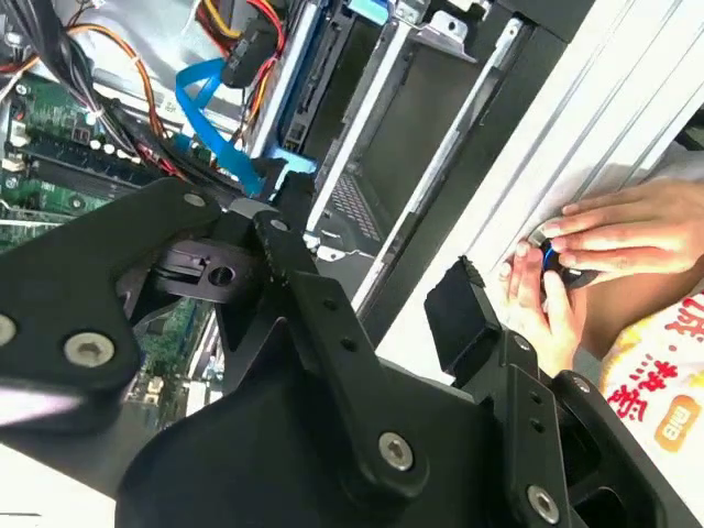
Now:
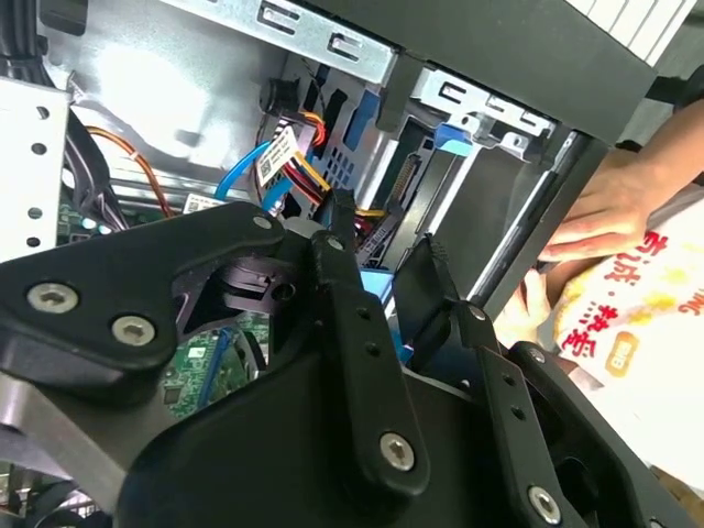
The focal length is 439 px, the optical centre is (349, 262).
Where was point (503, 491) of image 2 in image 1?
on the gripper
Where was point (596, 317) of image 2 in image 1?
[651, 374]
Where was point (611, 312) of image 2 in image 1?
[669, 371]
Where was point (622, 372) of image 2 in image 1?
[674, 445]
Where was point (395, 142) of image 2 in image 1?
[313, 6]
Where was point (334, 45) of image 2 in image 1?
out of view
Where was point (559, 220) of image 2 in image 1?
[506, 131]
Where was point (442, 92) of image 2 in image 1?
out of view
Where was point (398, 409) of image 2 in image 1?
on the gripper
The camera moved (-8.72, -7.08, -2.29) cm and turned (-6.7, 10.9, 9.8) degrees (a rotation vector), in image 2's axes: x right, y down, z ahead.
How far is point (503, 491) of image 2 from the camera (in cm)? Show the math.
Same point in image 1: it moves with the camera, so can't triangulate
Depth ~ 6.7 cm
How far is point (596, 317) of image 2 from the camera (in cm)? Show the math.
Same point in image 1: (651, 374)
Lens distortion: small
Without the rotation = (651, 374) rotated by (6.7, -10.9, -9.8) degrees = (546, 272)
Shift in x = 546 - 596 = -50 px
Pixels from centre = 546 - 349 = 197 px
Depth = (focal length * move right - pixels from centre * move ahead) / shift = (439 * (-8.72) - 197 * (-2.29)) / (-50) = (-3828.08 - (-451.13)) / (-50) = -3376.95 / (-50) = 67.5 cm
